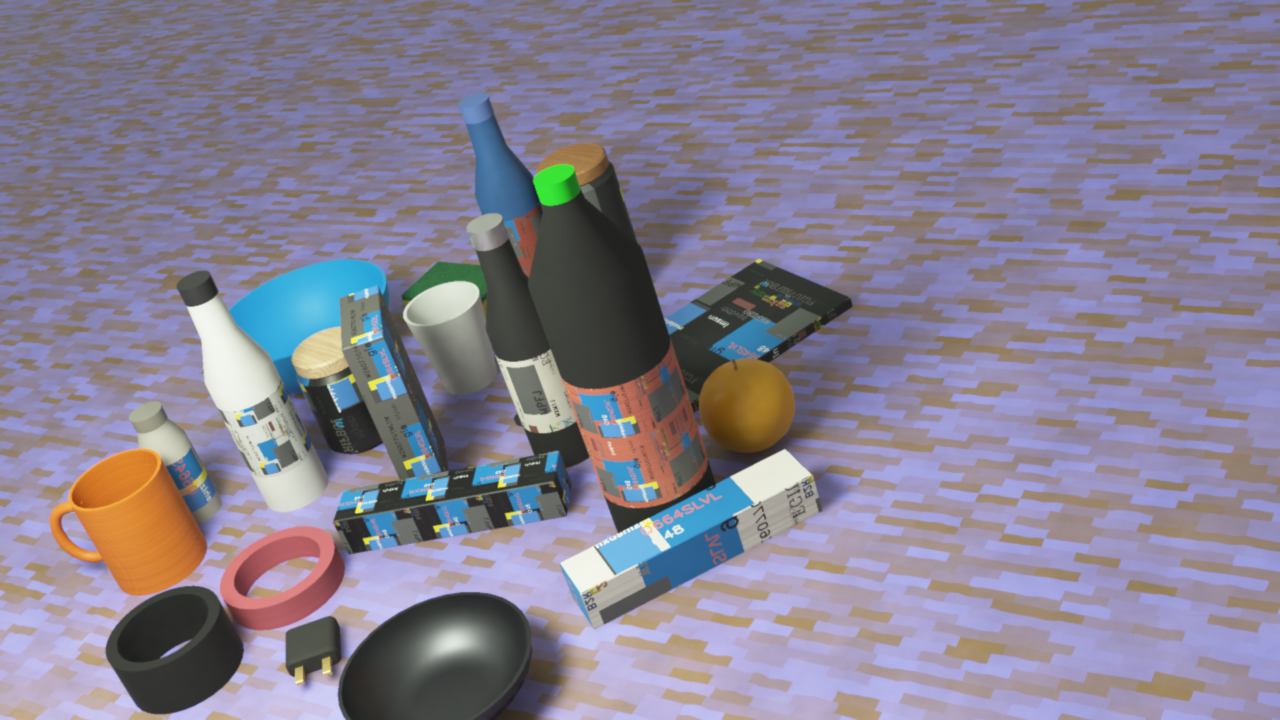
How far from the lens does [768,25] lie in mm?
2057

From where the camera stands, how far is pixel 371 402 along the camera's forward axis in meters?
1.305

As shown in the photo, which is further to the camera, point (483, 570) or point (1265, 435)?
point (483, 570)

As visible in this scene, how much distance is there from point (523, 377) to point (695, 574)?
9.20 inches

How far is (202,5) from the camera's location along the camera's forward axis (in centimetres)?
286.2

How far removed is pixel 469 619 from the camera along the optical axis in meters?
1.192

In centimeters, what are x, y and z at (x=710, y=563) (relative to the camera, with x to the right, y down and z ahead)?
(5.3, 15.4, 119.4)

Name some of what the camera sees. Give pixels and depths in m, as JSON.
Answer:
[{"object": "box", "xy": [454, 503], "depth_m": 1.300}]

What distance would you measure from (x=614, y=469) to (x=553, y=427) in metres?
0.145

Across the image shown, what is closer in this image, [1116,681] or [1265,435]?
[1116,681]

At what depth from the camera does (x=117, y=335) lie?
5.965ft

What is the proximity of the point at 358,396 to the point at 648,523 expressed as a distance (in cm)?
36.2

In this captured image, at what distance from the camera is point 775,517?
1.201 metres

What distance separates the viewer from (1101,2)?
1.840 m

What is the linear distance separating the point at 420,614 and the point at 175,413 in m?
0.551

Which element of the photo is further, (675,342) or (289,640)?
(675,342)

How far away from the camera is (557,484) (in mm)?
1291

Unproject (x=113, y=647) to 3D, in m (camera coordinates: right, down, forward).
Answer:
(-0.415, 0.226, 1.240)
